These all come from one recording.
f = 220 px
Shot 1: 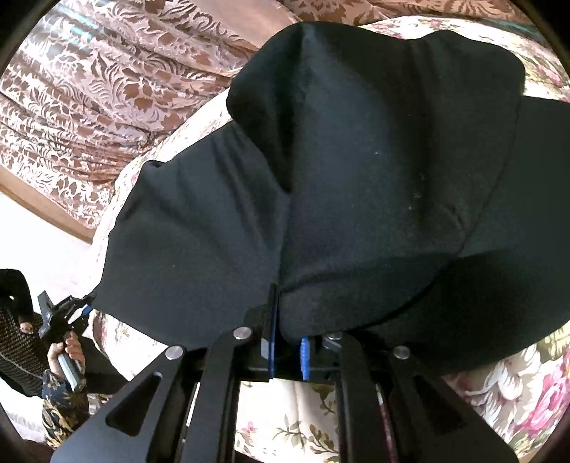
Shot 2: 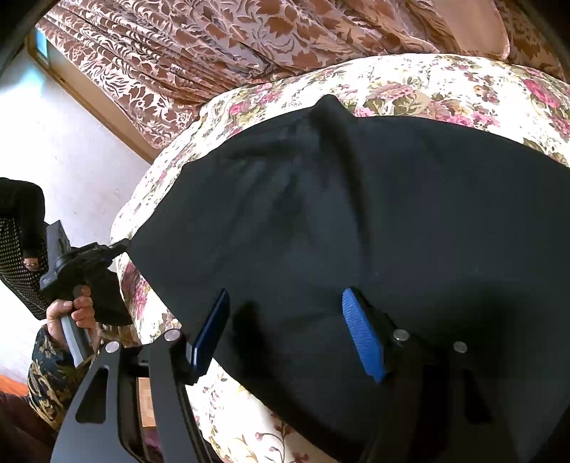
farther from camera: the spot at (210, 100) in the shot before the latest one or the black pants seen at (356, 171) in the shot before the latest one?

the spot at (210, 100) in the shot before the latest one

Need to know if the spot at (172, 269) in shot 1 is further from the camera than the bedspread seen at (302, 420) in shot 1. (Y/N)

Y

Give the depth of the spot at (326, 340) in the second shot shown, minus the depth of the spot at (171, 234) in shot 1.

-9.6 cm

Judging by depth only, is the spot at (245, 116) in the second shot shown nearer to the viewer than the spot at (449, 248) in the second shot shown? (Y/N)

N

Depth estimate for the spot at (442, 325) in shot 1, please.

7.7 cm

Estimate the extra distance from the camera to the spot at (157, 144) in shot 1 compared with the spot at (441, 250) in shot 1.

47.3 cm

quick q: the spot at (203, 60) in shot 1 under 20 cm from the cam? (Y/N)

N

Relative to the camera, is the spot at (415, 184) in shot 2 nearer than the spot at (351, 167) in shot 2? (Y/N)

Y

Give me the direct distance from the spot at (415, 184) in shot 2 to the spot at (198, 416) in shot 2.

24.4 cm

